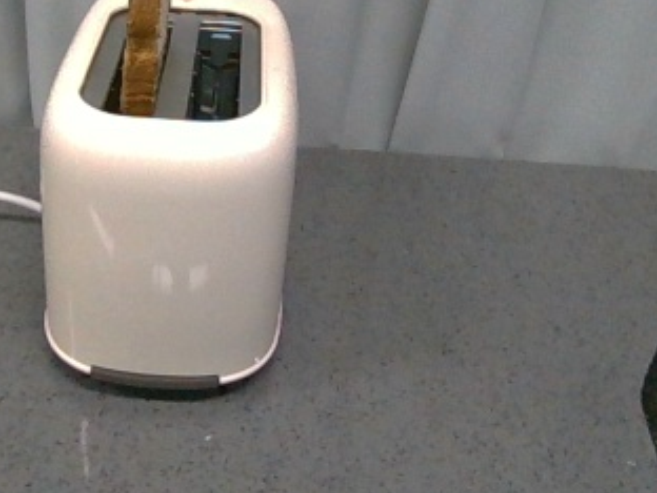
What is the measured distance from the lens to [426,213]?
65.0 centimetres

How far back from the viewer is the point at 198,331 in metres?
0.43

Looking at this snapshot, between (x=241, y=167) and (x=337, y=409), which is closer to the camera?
(x=241, y=167)

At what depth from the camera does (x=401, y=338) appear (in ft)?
1.74

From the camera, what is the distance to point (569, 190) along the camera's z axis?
2.325ft

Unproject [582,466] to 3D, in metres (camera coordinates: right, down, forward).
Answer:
(0.131, 0.115, 0.468)

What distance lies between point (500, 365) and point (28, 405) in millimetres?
275

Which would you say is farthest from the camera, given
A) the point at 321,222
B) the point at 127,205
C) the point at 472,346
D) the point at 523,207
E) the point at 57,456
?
the point at 523,207

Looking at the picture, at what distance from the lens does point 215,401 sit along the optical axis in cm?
46.3

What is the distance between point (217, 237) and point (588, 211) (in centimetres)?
38.2

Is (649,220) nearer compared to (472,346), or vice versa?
(472,346)

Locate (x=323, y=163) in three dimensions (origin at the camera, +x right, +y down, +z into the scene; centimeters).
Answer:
(-0.5, -6.8, 69.3)

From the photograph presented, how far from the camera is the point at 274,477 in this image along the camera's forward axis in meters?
0.43

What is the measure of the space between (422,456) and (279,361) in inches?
3.84

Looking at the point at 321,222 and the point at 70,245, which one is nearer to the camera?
the point at 70,245

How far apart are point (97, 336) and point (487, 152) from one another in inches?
16.17

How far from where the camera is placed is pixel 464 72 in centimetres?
67.6

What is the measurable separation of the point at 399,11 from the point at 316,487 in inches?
14.97

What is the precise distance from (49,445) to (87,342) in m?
0.06

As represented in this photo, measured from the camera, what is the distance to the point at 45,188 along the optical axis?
0.40 m

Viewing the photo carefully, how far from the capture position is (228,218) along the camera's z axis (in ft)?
1.29

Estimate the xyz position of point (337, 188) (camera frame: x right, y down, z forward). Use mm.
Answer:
(6, -45, 665)

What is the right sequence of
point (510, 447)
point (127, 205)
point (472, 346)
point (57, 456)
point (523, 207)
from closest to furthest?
point (127, 205) < point (57, 456) < point (510, 447) < point (472, 346) < point (523, 207)
